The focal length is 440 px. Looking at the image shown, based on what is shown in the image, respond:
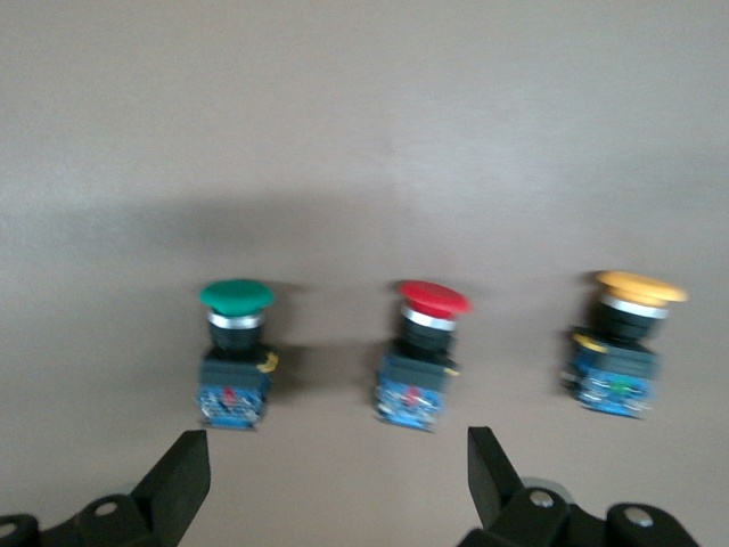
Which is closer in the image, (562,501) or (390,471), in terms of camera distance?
(562,501)

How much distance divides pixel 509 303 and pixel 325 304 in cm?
10.9

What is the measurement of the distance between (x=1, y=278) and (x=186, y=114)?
0.143 m

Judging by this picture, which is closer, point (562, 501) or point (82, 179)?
point (562, 501)

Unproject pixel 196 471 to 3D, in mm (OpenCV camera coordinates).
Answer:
(-54, 62, 139)

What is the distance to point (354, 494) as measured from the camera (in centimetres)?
28.1

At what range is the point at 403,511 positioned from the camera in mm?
284

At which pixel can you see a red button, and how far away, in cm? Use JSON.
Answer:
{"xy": [423, 354], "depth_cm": 24.0}

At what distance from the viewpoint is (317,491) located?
11.03 inches

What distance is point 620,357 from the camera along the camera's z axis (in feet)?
0.792

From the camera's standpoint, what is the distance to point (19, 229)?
24.5 cm

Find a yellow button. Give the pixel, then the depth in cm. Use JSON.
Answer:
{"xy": [622, 342], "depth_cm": 24.6}

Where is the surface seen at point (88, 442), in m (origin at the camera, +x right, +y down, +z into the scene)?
(-0.172, 0.103, 0.269)

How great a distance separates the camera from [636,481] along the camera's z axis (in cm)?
28.6

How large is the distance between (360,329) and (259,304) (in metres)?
0.063

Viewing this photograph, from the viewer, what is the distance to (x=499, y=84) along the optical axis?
0.783 feet

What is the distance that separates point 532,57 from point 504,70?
1.7 centimetres

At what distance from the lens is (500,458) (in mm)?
125

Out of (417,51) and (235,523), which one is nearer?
(417,51)
